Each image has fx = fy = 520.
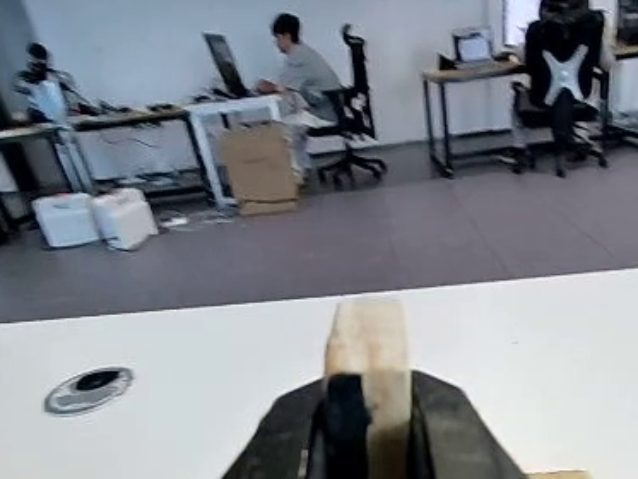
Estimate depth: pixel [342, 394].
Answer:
approx. 7.2 centimetres
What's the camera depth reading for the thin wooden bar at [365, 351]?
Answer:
approx. 7.7 centimetres
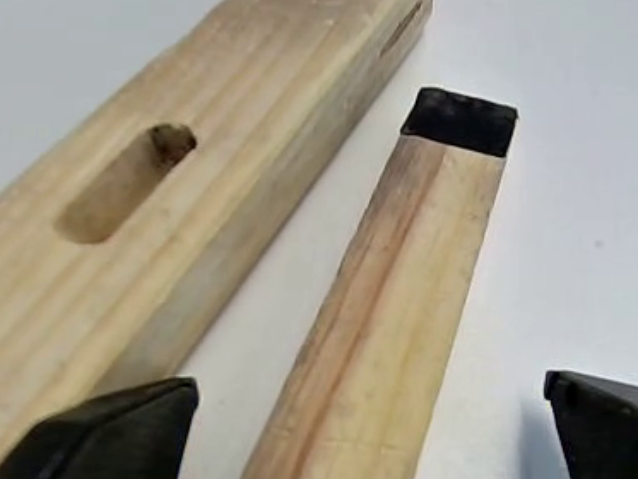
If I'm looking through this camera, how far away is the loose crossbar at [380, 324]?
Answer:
approx. 9.7 centimetres
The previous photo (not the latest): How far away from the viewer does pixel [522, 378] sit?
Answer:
approx. 31.6 centimetres
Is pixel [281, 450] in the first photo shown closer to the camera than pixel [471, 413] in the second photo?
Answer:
yes
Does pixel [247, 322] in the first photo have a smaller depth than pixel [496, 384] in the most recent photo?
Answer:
no
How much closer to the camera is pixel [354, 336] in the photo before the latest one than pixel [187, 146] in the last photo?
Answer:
3.7 centimetres
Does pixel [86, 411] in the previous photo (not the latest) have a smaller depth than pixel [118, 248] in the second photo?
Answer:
no
